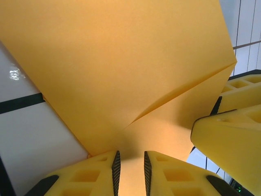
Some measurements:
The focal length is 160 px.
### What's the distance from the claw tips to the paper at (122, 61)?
56 mm.

